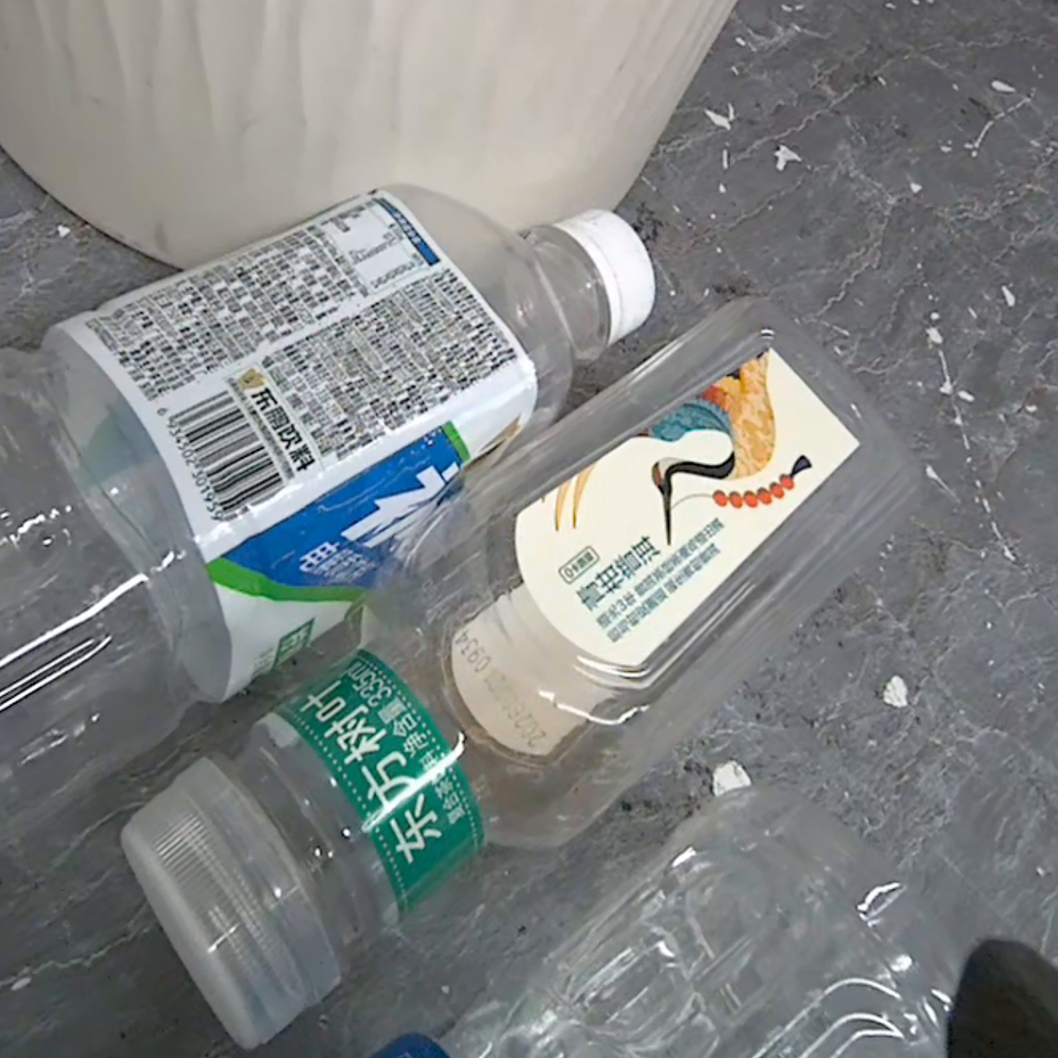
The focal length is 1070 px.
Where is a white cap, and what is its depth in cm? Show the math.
Position in the image: (599, 235)
Edge pixels: (586, 210), (641, 323)
Apparent span = sqrt((641 - 586)**2 + (323 - 210)**2) = 126 px
Actual span ~ 2.8 cm
Depth = focal length * actual span / apparent span = 1070 * 2.8 / 126 = 23.8 cm
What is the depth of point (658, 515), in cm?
19.6
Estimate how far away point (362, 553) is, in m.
0.19
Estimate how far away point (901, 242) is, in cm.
33.9
